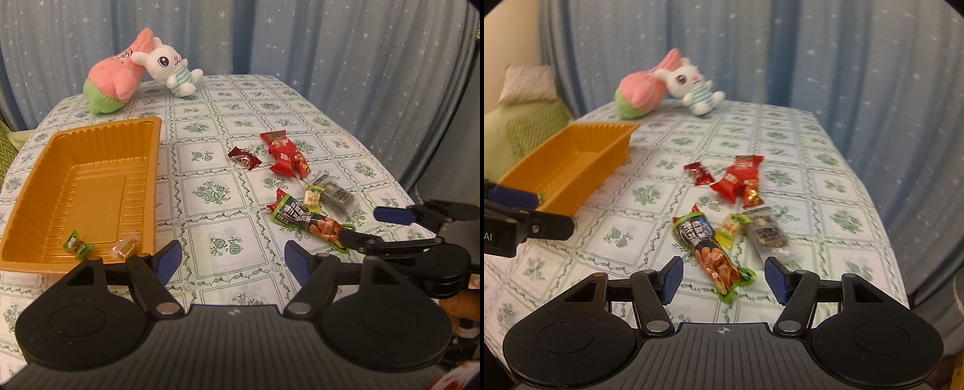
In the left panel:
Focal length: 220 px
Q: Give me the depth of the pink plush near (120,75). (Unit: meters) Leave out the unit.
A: 0.403
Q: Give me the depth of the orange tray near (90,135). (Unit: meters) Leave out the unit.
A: 0.317
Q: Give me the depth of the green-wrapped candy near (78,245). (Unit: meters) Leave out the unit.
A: 0.218
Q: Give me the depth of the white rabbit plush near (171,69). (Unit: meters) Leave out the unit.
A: 0.473
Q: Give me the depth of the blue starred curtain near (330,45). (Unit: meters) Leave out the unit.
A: 0.672
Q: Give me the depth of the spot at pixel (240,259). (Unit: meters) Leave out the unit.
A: 0.248
